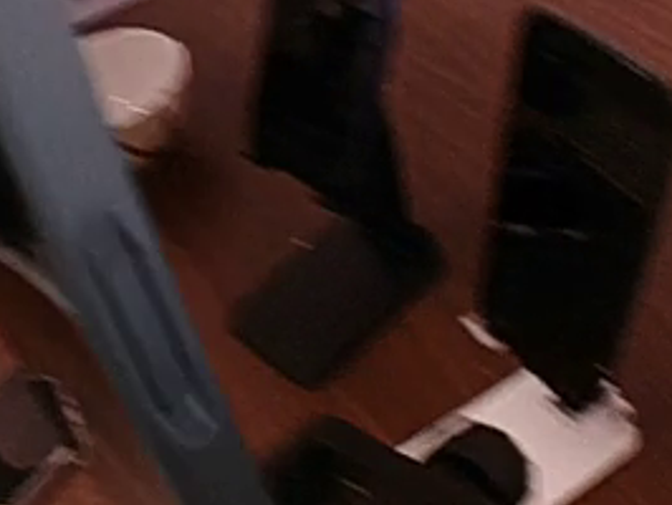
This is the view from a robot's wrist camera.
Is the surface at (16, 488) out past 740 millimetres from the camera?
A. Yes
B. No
B
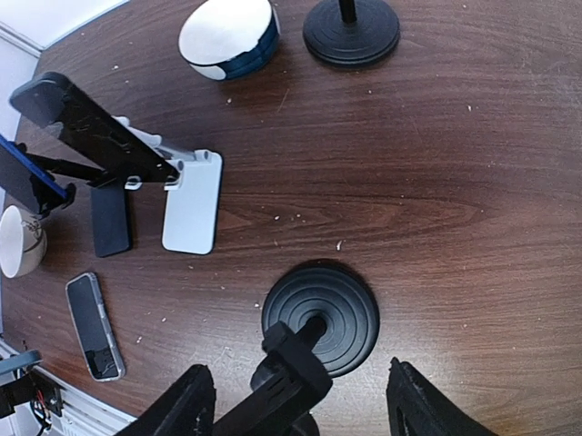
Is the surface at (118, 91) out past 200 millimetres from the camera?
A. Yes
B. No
A
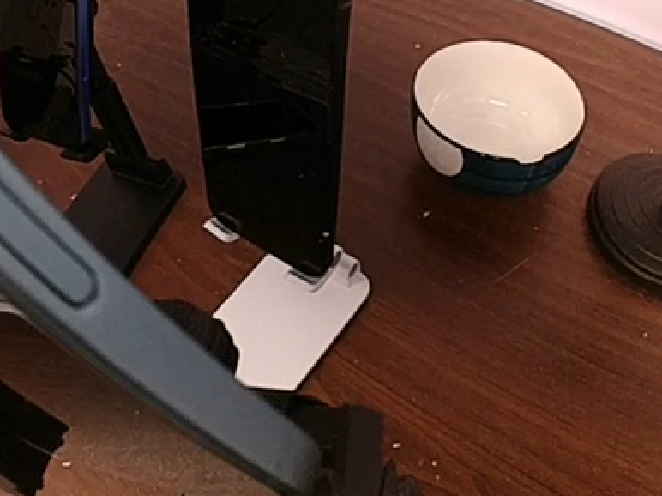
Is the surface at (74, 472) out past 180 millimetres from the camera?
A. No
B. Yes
B
